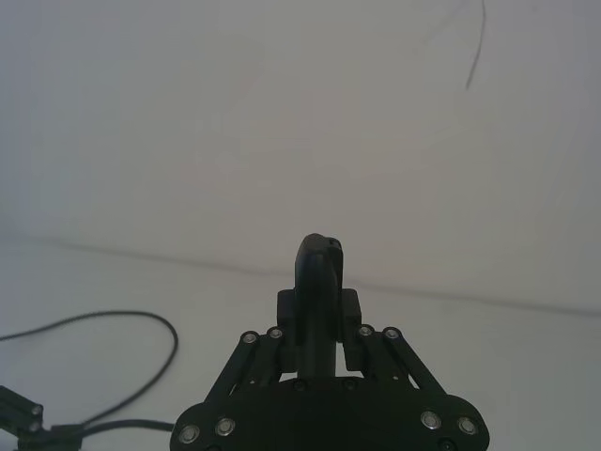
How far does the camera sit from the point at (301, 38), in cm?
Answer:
34.0
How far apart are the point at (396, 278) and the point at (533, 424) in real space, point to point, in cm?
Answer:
18.4
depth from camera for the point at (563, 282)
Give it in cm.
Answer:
40.4
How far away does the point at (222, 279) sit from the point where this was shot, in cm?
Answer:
44.1
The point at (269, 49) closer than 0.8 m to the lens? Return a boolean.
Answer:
True
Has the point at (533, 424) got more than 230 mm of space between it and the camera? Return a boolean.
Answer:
True
